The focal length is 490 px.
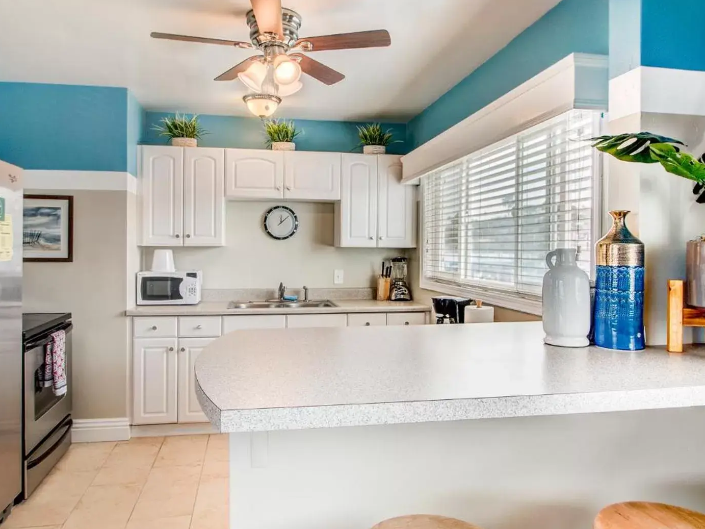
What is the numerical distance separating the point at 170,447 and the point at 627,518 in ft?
9.68

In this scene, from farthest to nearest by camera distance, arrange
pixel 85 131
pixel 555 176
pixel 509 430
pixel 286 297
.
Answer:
pixel 286 297, pixel 85 131, pixel 555 176, pixel 509 430

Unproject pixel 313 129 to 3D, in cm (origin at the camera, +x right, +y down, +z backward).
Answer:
(-36, -118, -429)

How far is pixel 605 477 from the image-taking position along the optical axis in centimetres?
144

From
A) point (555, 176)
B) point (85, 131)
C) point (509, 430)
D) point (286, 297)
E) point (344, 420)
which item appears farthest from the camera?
point (286, 297)

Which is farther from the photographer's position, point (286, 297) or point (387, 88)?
point (286, 297)

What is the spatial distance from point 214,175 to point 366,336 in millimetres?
2619

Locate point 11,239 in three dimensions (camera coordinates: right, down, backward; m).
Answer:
(-1.65, -0.12, -2.27)

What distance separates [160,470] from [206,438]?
0.56m

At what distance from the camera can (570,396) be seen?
0.98 meters

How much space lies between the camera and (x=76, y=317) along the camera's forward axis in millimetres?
3343

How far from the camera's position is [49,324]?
2.81 m

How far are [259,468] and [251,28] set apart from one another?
2.09 meters

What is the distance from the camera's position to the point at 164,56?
2.89 meters

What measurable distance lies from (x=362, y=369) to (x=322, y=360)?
123 mm

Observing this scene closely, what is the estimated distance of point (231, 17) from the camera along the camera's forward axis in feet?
7.95

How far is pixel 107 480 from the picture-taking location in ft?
9.19

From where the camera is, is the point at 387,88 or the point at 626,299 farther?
the point at 387,88

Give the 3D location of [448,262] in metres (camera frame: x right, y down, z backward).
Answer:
(0.67, -0.01, -3.53)

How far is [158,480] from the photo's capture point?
2824 mm

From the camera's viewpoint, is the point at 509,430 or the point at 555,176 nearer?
the point at 509,430

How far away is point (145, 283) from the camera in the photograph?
3.62 metres

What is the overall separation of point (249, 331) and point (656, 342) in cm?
125
